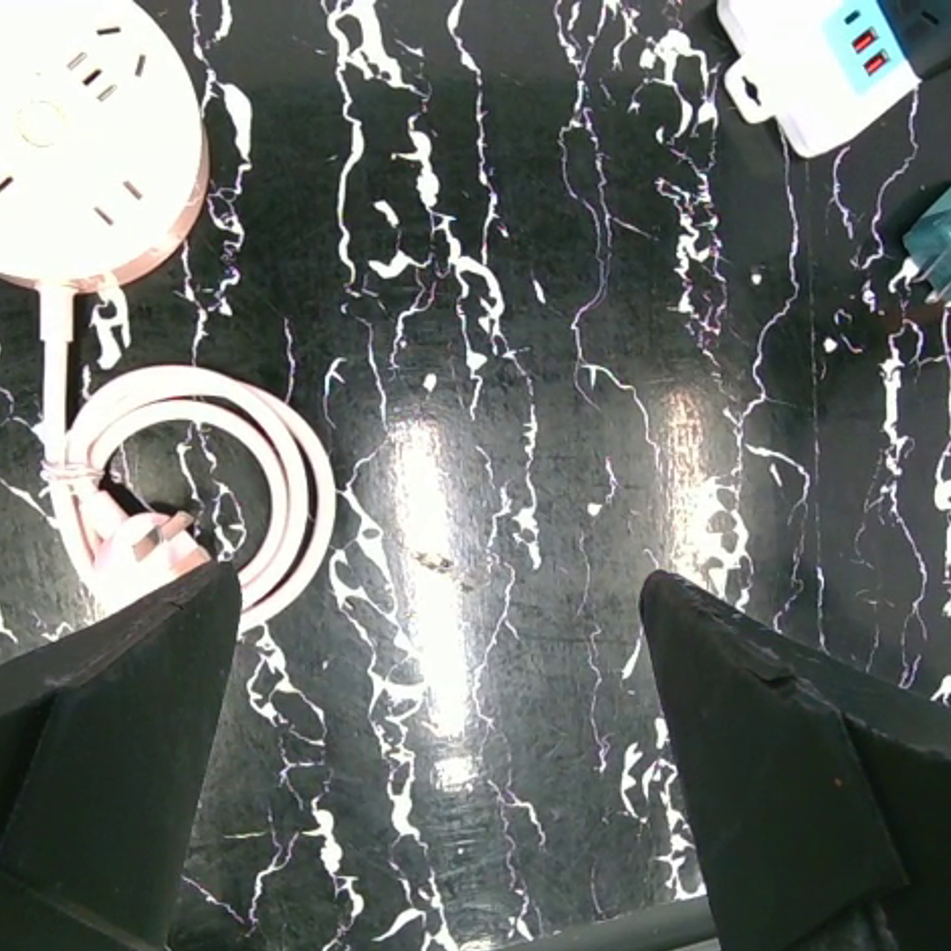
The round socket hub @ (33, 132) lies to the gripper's left.
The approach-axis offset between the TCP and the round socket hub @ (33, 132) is 16.8 cm.
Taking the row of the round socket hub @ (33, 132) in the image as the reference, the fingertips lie below it.
